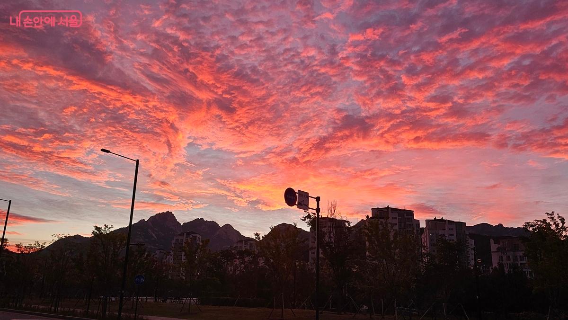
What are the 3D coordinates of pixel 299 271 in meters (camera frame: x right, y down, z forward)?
(3.22, 22.74, 77.81)

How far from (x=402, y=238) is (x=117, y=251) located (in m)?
30.0

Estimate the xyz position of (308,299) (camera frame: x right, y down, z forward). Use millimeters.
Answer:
(3773, 21578, 59281)

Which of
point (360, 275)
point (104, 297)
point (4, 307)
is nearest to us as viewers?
point (104, 297)

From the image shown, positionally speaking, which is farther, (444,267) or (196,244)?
(444,267)

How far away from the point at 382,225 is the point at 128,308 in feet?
116

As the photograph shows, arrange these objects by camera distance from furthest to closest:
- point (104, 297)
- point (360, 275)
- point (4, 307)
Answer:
point (360, 275), point (4, 307), point (104, 297)

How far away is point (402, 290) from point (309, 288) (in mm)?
36935

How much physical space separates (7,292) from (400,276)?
74993mm

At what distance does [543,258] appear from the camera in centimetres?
3647

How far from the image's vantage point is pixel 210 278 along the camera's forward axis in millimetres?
56156

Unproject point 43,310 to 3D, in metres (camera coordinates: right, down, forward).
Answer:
(-25.28, 15.83, 40.22)

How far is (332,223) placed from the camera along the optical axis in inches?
2426

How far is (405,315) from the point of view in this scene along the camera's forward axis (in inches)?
2024

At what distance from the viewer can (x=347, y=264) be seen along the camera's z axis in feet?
177

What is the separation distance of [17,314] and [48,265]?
26.8m

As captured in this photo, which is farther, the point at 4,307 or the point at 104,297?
the point at 4,307

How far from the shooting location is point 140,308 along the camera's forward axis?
51.1 meters

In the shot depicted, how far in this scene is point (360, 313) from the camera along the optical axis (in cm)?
4794

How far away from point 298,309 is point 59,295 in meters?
29.5

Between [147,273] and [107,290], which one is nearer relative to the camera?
[107,290]

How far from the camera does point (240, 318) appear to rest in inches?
1496

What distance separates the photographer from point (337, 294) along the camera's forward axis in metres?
57.6
